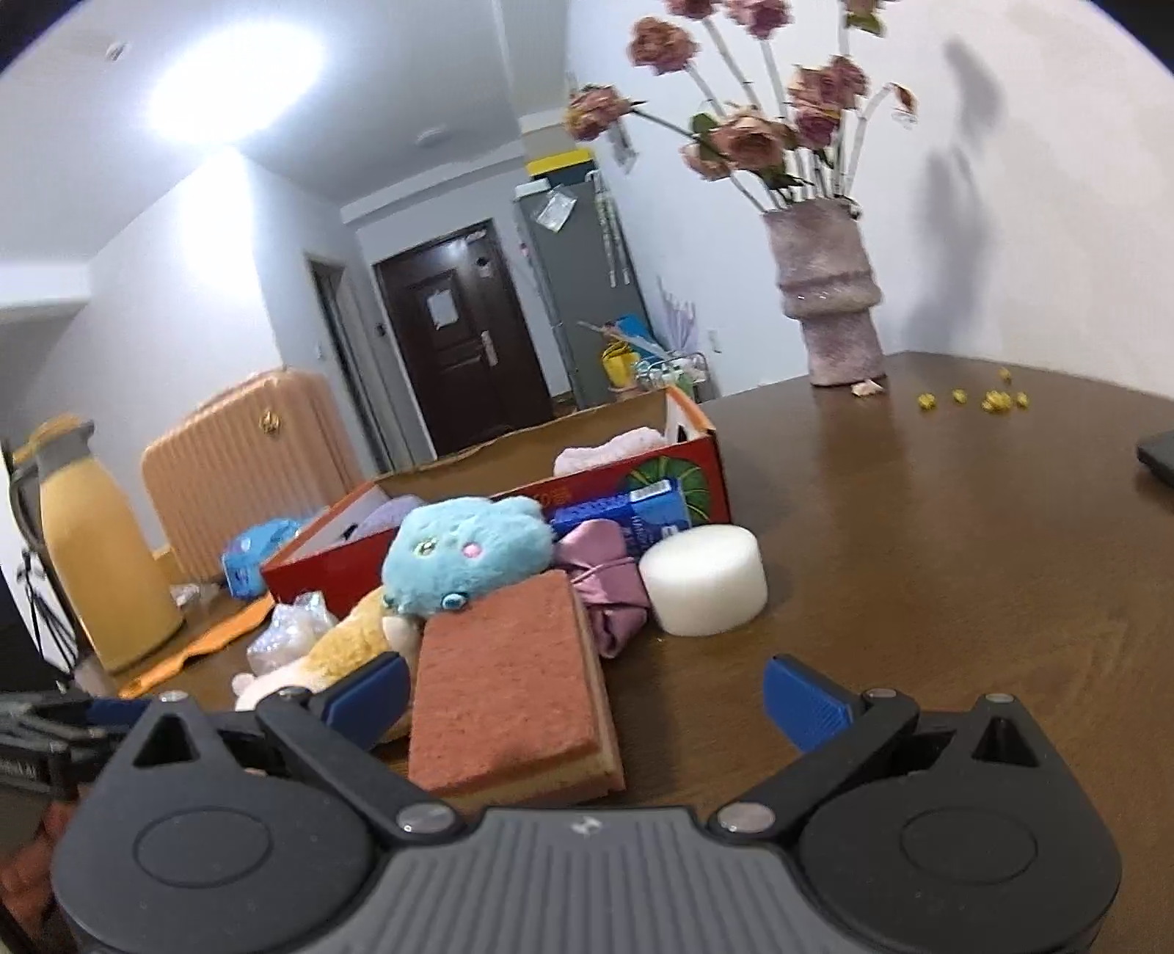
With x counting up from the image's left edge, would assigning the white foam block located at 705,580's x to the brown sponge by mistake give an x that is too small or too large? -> too large
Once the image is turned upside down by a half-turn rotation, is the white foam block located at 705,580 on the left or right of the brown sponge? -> left
